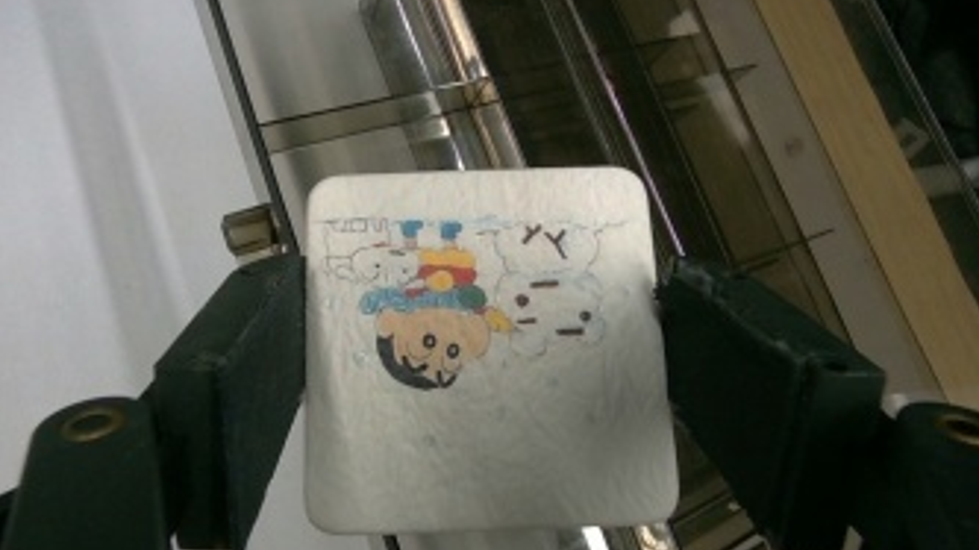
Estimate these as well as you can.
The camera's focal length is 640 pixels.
Edge to edge, the cartoon coaster seen at (492, 419) spans 5.0 cm.
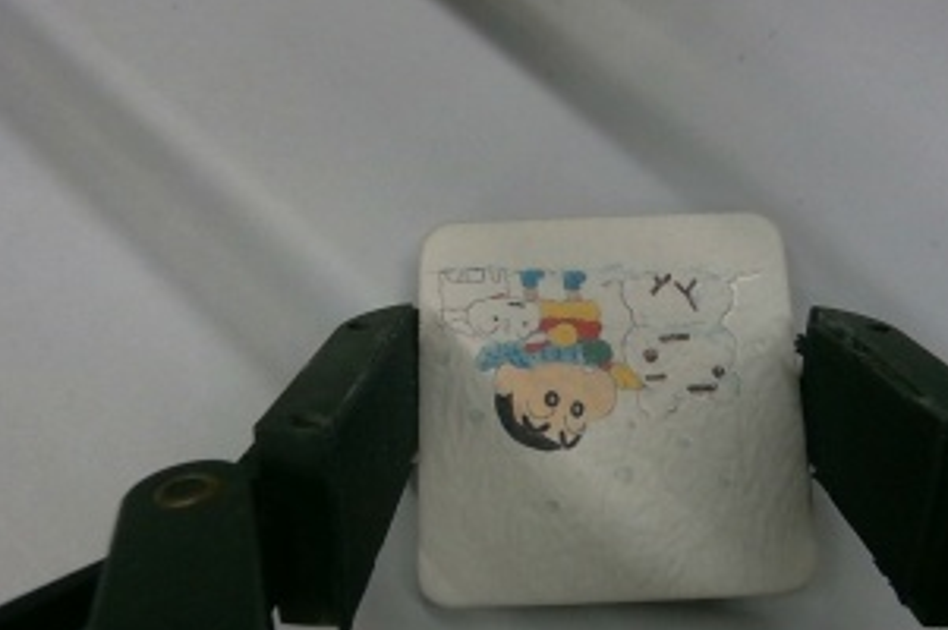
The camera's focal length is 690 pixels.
Edge to edge, the small cartoon card seen at (615, 477) spans 5.0 cm.
